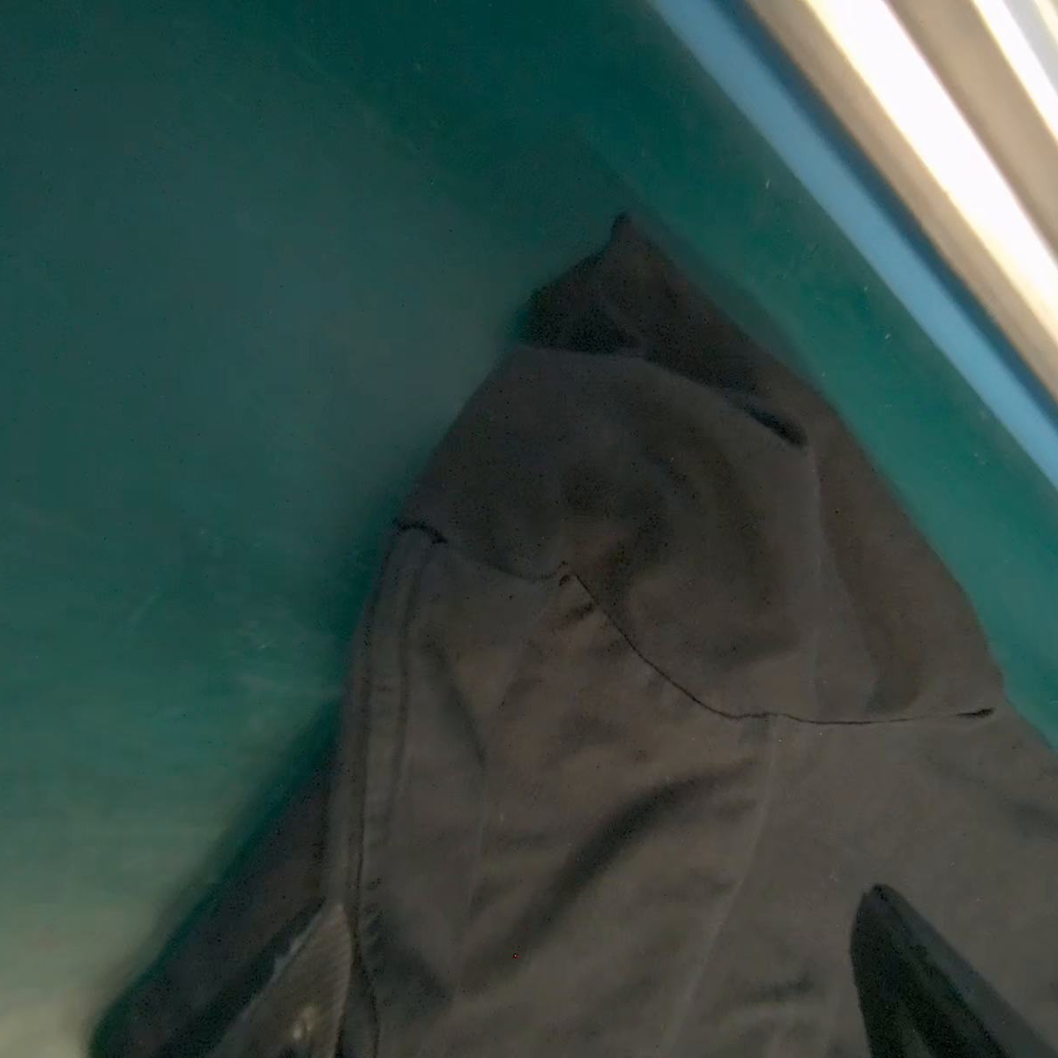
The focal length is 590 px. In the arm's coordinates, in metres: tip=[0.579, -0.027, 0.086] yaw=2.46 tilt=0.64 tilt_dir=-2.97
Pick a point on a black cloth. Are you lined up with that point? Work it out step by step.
Black cloth: pixel (682, 725)
Going straight down, the gripper lands at: (481, 774)
Offset right in the picture ~ 0.064 m
Offset up in the picture ~ 0.003 m
Picture right, in the arm's axes = (cos(yaw), sin(yaw)) = (cos(2.46), sin(2.46)) = (-0.777, 0.630)
Picture up, in the arm's axes = (-sin(yaw), cos(yaw)) = (-0.630, -0.777)
Move = offset right * picture right + offset up * picture up = 0.064 * (-0.777, 0.630) + 0.003 * (-0.630, -0.777) = (-0.052, 0.038) m
New position = tip + move = (0.579, -0.027) + (-0.052, 0.038) = (0.527, 0.011) m
Length of the move = sqrt((-0.052)**2 + 0.038**2) = 0.064 m
Lined up (within 0.02 m)? 0.064 >= 0.02, so no
